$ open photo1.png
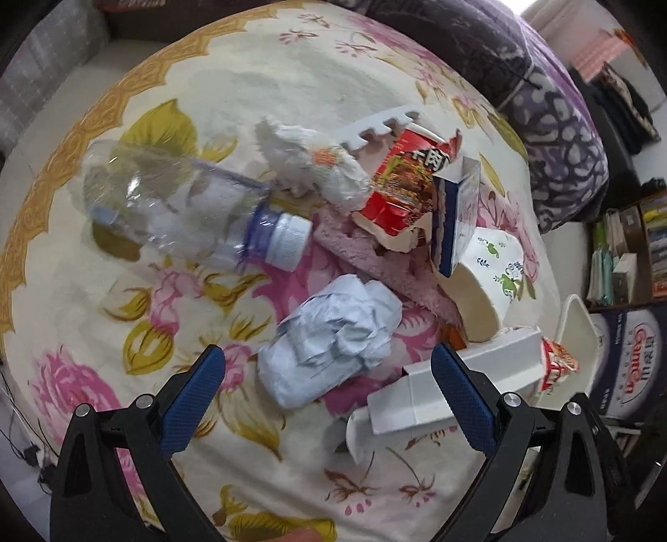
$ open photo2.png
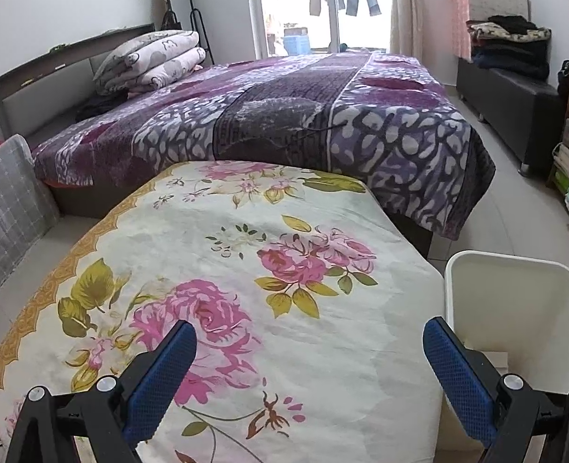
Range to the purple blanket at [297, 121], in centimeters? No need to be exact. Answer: 54 centimetres
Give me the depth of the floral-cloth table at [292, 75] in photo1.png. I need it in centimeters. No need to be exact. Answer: 19 centimetres
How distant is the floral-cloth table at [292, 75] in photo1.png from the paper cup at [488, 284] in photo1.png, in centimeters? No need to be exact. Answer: 25 centimetres
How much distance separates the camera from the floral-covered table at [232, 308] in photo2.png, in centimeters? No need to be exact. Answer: 31 centimetres
